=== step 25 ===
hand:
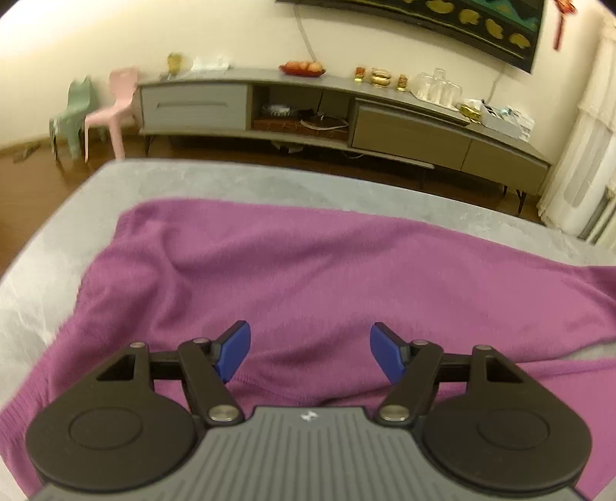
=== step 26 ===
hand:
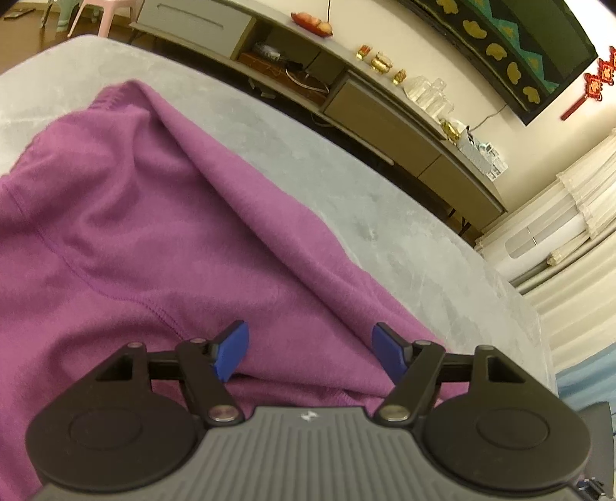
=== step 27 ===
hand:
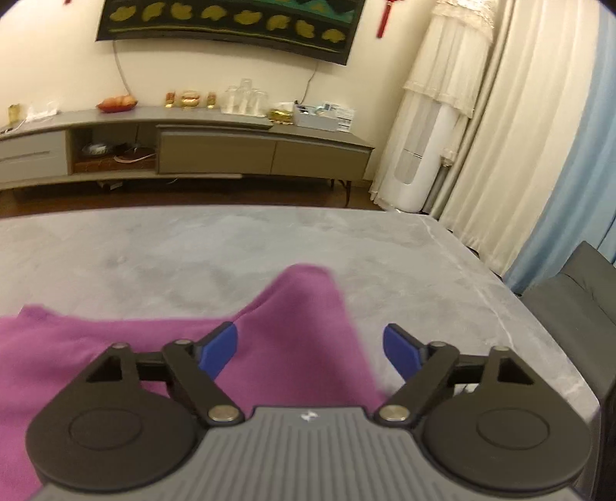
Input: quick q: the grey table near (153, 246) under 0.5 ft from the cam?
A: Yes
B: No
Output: B
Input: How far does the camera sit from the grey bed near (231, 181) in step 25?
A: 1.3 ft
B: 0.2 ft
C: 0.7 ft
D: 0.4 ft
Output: A
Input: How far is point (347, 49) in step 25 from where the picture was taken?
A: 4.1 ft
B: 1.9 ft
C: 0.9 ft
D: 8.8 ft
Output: A
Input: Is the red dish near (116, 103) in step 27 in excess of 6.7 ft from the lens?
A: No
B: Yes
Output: A
